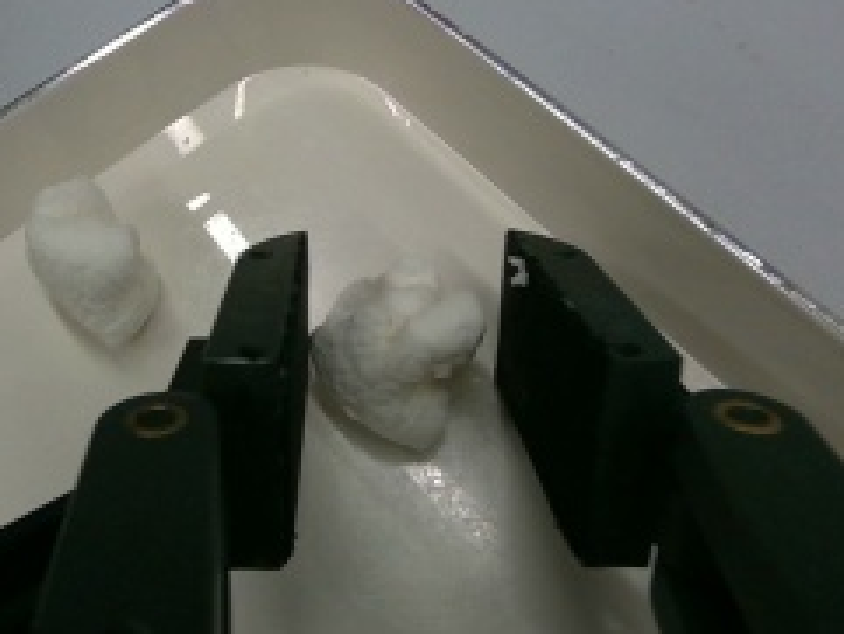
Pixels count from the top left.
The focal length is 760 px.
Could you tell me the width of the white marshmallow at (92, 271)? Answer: 1.5 cm
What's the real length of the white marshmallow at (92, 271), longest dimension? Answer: 2.4 cm
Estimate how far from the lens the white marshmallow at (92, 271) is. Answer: 10.4 cm
